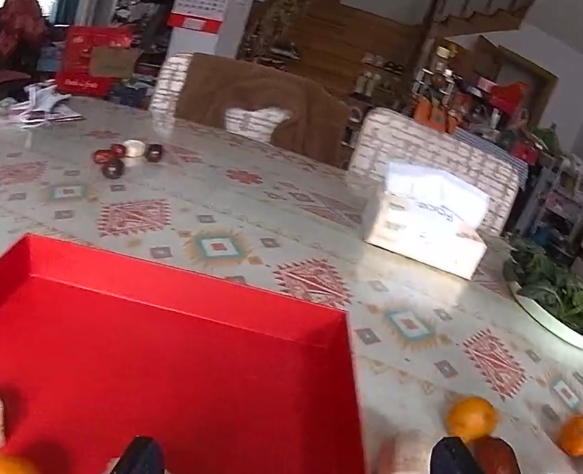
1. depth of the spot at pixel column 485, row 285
50.9 cm
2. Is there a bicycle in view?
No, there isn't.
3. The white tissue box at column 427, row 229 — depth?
47.3 cm
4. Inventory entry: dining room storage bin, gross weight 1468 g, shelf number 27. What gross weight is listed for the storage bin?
1468 g
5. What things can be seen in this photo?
There is a red tray, a tissue box, some small round objects, leafy greens and a patterned table with woven chairs around it.
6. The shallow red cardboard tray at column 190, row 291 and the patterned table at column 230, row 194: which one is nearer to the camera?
the shallow red cardboard tray
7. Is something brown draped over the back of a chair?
Yes, a brown garment or cloth is hanging over a chair back.
